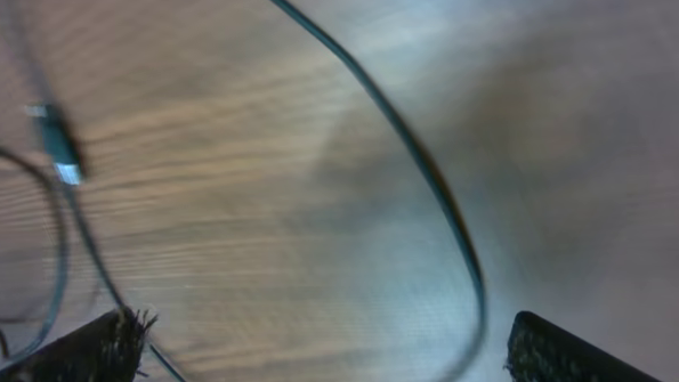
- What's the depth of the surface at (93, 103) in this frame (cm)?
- Estimated at 21.8 cm.
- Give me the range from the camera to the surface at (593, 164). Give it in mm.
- That's 157 mm.
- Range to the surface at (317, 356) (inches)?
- It's about 9.4 in away.
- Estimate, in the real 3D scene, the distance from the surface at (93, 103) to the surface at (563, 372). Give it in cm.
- My estimate is 25.7 cm.
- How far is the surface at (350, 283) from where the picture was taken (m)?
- It's 0.211 m away.
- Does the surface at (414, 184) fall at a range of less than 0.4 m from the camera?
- yes
